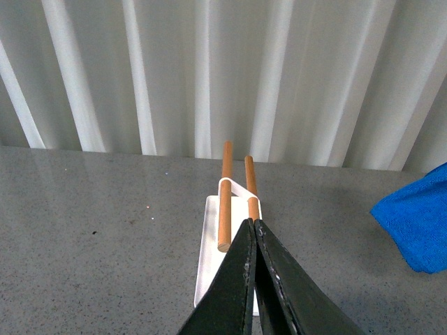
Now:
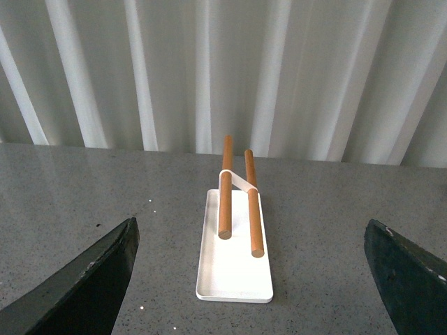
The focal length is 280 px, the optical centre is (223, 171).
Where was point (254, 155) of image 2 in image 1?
[254, 160]
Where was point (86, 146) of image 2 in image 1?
[84, 149]
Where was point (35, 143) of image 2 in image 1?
[31, 146]
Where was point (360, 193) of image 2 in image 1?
[361, 200]
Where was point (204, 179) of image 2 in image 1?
[203, 185]
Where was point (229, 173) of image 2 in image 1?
[229, 181]
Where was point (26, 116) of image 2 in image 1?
[23, 119]
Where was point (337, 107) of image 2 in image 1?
[339, 112]
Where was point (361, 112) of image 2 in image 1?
[363, 117]
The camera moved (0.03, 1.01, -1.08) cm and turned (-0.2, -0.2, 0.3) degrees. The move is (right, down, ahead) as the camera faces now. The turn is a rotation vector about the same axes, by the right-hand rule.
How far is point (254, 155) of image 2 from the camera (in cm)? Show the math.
In image 1: (254, 160)
Lens distortion: small
Without the rotation = (254, 160) rotated by (0.2, 0.2, -0.3) degrees = (255, 159)
Shift in y = 159 - 155 = 4 px, too small to triangulate
Estimated depth ≈ 74.6 cm
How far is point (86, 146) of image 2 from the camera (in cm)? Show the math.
In image 1: (84, 149)
Lens distortion: small
Without the rotation = (84, 149) rotated by (0.2, 0.2, -0.3) degrees = (85, 149)
Shift in y = 149 - 146 = 3 px, too small to triangulate
Estimated depth ≈ 75.1 cm
